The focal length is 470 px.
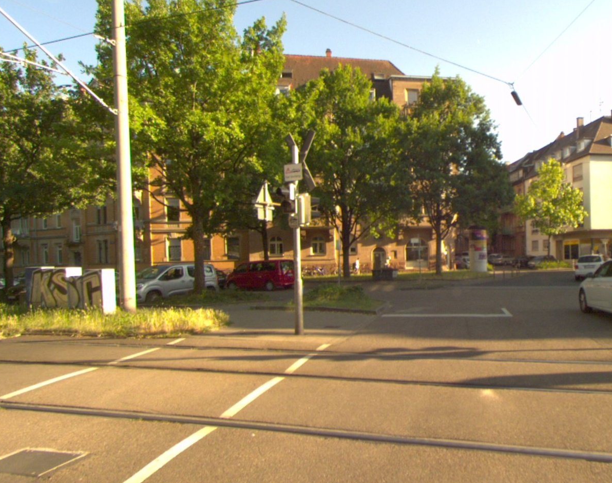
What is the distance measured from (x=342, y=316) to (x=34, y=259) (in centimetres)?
5032

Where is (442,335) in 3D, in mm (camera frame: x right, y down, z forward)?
(2965, 1999, 9573)

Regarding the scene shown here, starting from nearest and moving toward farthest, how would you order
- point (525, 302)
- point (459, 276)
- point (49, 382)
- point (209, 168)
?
point (49, 382) < point (525, 302) < point (209, 168) < point (459, 276)

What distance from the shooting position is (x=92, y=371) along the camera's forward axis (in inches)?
334

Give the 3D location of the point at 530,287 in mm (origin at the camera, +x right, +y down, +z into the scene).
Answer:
(11631, 2342, 22043)

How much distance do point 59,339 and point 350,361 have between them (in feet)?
23.5

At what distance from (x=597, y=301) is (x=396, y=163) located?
2543 cm

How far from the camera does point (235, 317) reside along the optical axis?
49.2 feet

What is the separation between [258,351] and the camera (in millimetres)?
8896

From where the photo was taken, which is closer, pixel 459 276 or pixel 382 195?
pixel 459 276

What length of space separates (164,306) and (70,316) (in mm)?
5381

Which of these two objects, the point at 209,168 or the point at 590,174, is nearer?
the point at 209,168

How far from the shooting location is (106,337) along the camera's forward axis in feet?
36.9

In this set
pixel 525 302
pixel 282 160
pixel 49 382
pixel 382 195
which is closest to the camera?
pixel 49 382

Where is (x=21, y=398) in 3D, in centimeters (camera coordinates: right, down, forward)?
(-341, 201, 702)

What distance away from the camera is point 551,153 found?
5480 centimetres

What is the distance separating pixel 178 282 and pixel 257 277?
375 inches

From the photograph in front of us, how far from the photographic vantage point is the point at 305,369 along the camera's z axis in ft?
23.7

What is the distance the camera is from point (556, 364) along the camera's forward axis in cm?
620

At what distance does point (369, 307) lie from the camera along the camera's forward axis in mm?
15621

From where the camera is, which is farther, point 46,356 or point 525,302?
point 525,302

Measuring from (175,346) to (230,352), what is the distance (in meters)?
1.54

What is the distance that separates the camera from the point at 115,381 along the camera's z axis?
24.8 feet
